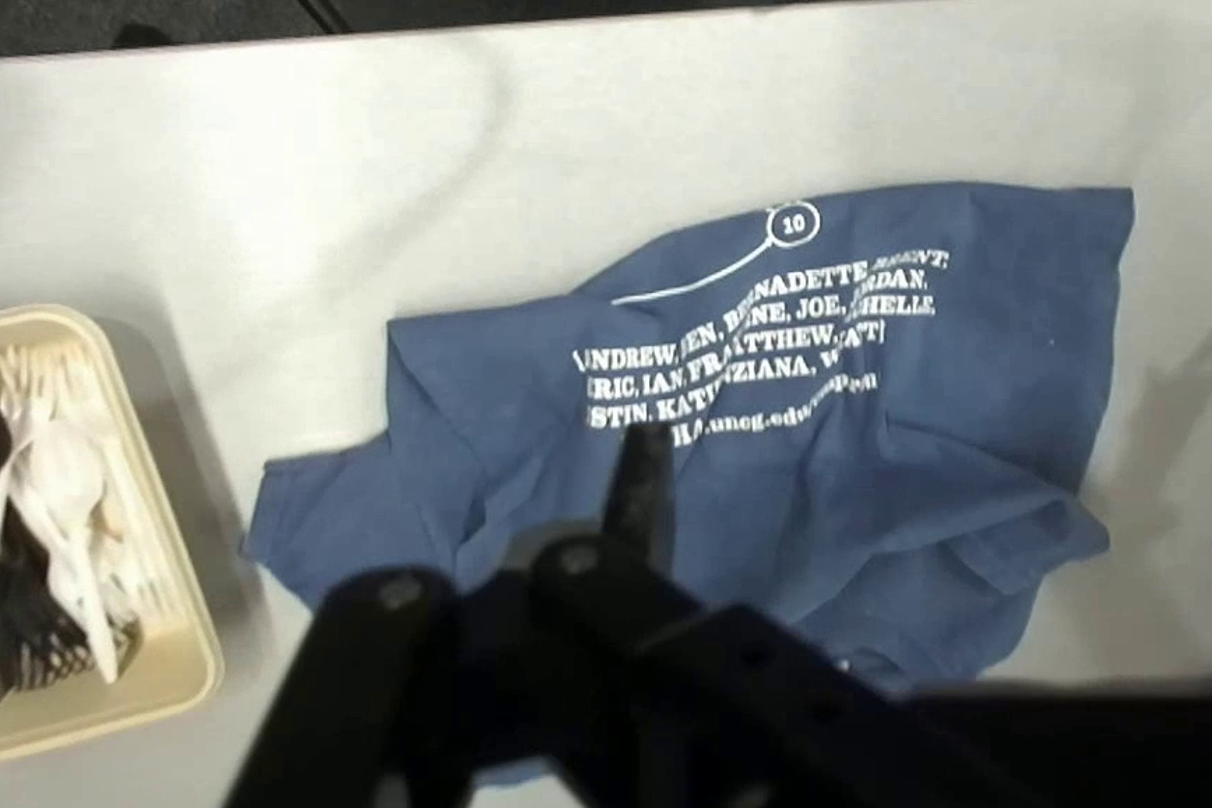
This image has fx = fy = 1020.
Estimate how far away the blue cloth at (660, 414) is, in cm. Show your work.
Actual span ~ 41.9 cm
Edge pixels: (387, 394), (1090, 446)
Span in pixels = sqrt((1090 - 387)**2 + (446 - 394)**2) = 705 px
Depth = focal length * actual span / span in pixels = 1020 * 41.9 / 705 = 60.6 cm
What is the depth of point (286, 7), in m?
1.200
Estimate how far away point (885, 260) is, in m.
0.585
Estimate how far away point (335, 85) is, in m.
0.526
